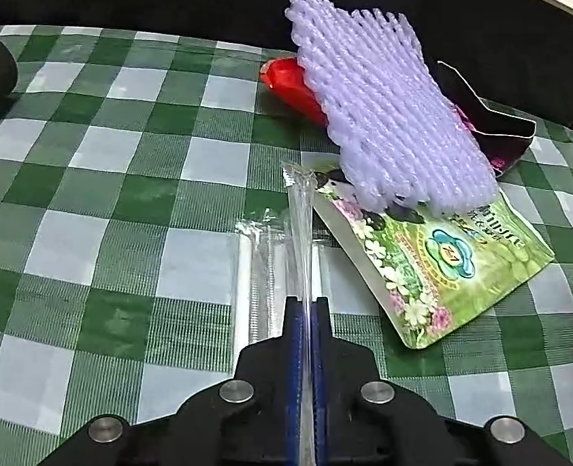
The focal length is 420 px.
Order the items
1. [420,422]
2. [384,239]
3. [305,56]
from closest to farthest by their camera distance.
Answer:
[420,422] → [384,239] → [305,56]

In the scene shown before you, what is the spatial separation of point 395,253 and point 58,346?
13.1 cm

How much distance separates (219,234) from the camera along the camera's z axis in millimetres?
173

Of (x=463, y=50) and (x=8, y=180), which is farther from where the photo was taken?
(x=463, y=50)

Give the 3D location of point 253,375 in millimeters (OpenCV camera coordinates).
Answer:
(-8, 32, 90)

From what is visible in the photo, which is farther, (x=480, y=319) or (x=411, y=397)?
(x=480, y=319)

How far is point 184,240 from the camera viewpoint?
0.168 metres

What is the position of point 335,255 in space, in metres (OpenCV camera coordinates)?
(0.020, 0.010, 0.176)

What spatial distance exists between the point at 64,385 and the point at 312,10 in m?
0.206

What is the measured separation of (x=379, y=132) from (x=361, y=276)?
6.1 cm

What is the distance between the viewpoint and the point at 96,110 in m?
0.207

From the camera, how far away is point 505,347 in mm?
161

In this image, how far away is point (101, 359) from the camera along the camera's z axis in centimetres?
13.2

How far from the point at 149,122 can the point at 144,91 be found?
3.0 cm

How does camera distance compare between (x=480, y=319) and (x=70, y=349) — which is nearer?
(x=70, y=349)

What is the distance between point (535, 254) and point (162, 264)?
0.600 feet

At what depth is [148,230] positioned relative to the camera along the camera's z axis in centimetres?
16.8

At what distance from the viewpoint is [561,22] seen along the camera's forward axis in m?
0.223

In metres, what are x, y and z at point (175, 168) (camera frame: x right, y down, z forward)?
(-0.052, -0.030, 0.191)

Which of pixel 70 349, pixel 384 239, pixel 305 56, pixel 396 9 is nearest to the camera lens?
pixel 70 349

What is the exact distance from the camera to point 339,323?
158 mm

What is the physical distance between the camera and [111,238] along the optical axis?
0.162m

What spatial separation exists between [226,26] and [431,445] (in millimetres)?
267
